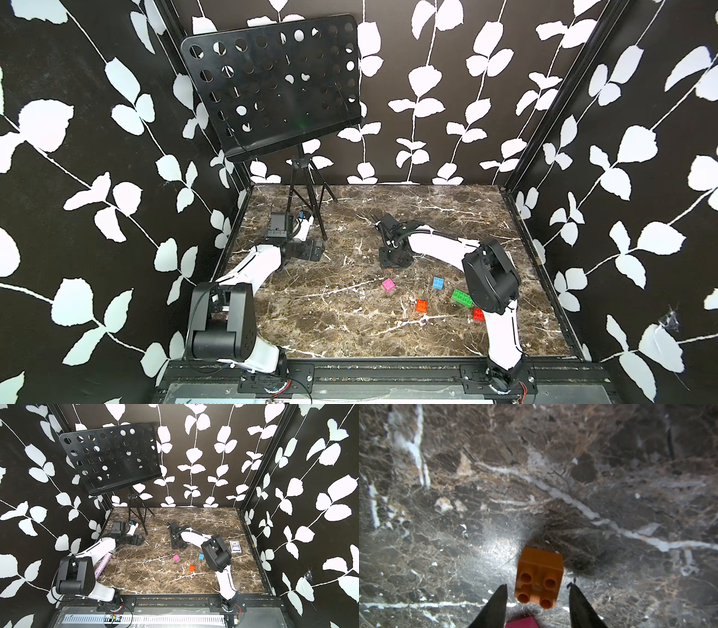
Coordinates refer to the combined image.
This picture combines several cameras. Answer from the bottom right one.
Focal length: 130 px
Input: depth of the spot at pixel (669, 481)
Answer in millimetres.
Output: 79 millimetres
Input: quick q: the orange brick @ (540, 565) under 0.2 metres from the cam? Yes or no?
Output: yes
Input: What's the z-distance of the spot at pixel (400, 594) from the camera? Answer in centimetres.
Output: 14.2 centimetres
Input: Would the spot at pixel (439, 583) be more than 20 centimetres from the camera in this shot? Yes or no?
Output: no
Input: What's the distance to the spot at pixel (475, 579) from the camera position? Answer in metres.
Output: 0.122 metres
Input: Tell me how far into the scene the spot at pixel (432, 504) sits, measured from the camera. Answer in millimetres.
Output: 105 millimetres
